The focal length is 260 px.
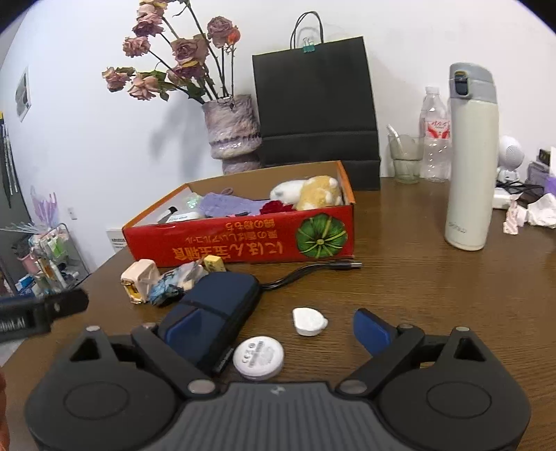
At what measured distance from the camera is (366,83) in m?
0.390

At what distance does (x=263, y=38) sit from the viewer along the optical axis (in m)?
0.482

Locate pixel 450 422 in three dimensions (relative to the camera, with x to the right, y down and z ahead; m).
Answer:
(0.037, 0.037, 0.037)

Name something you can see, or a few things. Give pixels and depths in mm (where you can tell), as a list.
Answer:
- blue crumpled packet (170, 286): 262 mm
- black cable (297, 273)
- red cardboard box (222, 239): 307 mm
- glass (405, 157)
- dark blue pouch (217, 305): 224 mm
- cream thermos (469, 155): 216 mm

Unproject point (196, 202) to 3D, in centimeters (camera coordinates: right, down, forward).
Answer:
(-14.9, -8.7, 44.4)

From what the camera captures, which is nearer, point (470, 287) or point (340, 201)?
point (470, 287)

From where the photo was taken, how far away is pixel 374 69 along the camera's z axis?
455 millimetres

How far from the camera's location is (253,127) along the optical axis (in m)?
0.550

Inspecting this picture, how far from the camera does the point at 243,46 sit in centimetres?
50.5

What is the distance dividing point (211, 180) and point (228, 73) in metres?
0.306

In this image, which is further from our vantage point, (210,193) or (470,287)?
(210,193)

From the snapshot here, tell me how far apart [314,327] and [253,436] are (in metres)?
0.173

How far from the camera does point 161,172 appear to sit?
81.4 cm

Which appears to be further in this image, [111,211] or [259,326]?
[111,211]

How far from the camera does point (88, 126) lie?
2.686ft

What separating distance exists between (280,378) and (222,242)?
182 millimetres

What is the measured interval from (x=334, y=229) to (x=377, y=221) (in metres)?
0.135

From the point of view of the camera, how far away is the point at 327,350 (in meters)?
0.197
